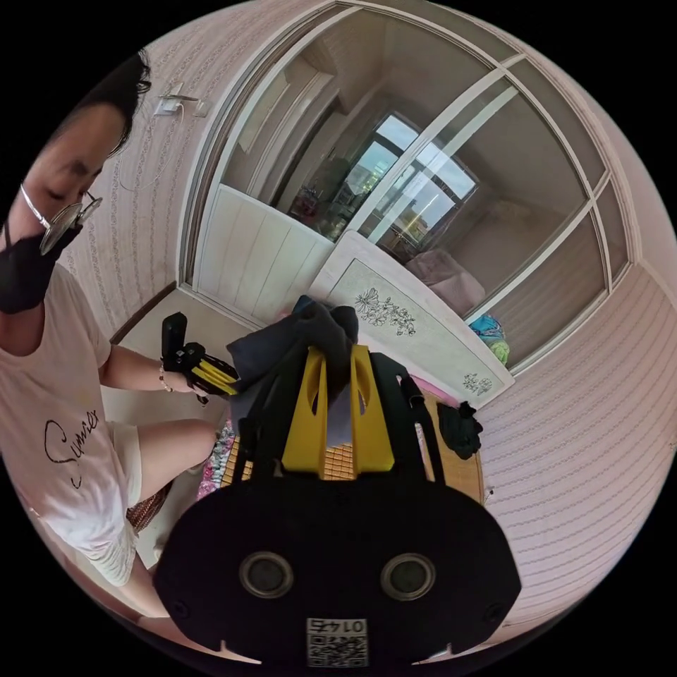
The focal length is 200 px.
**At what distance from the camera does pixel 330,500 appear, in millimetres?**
44 millimetres

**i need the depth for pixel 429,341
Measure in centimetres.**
95.3 centimetres

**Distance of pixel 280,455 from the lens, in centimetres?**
6.1 centimetres

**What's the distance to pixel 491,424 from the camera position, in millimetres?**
1434 millimetres

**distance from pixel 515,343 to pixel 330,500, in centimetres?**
224.2 centimetres

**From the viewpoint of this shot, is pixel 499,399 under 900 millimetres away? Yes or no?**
no

